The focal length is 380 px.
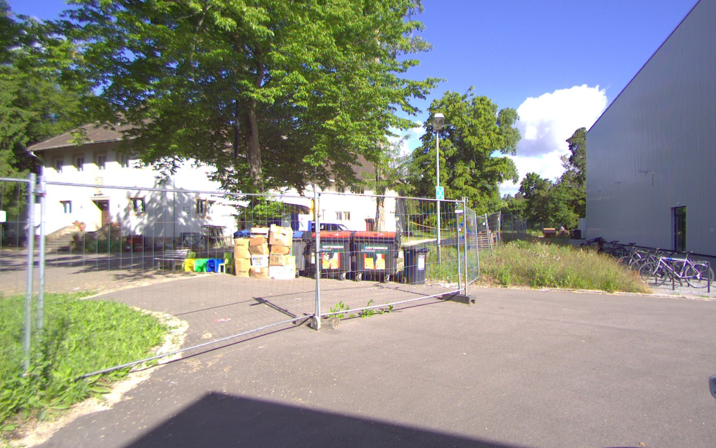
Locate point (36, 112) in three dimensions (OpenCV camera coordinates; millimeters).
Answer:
(-29136, -9729, 34633)

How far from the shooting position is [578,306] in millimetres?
7594

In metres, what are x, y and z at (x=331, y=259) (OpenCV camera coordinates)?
(-0.81, 1.01, 11.48)

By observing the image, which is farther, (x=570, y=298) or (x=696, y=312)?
(x=570, y=298)

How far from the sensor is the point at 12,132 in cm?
2808

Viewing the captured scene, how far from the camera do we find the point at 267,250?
12.0 meters

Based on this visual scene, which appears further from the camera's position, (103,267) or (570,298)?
(103,267)

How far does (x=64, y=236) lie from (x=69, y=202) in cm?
687

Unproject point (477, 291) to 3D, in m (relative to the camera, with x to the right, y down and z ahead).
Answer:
(2.84, 1.56, 9.19)

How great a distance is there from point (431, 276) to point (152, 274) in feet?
30.2

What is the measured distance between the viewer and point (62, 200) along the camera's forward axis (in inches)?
1198

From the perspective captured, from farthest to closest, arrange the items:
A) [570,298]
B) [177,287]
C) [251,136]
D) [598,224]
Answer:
[598,224]
[251,136]
[177,287]
[570,298]

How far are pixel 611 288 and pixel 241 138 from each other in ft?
39.8

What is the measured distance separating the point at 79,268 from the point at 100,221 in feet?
54.4

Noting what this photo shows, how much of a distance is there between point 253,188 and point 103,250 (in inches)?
652

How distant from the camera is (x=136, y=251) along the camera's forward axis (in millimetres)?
23508

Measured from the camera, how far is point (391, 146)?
69.5 feet

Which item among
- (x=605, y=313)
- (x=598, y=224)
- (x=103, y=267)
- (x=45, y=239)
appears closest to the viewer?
(x=605, y=313)

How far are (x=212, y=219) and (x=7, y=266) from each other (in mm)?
15401

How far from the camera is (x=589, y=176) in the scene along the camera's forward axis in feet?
164

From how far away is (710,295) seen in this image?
29.7 ft

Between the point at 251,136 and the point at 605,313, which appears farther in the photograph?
the point at 251,136

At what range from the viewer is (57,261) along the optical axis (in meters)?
18.3
